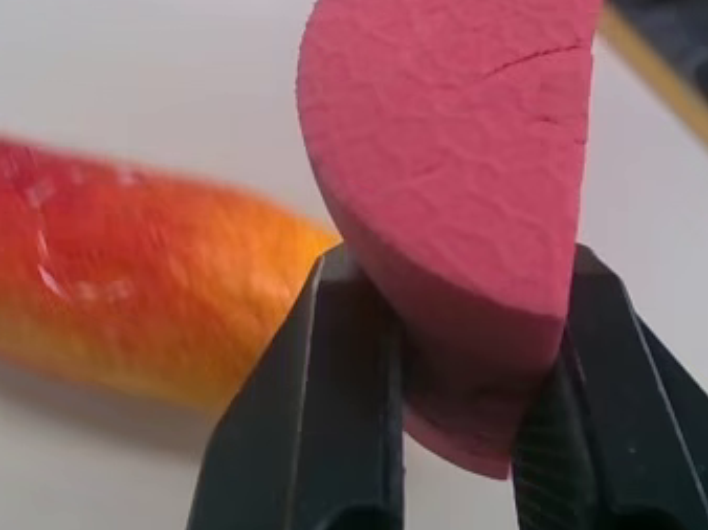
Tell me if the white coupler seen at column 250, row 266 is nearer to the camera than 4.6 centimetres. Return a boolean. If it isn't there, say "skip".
skip

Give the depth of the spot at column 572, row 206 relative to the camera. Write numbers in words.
six centimetres

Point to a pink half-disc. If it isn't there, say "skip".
column 457, row 151

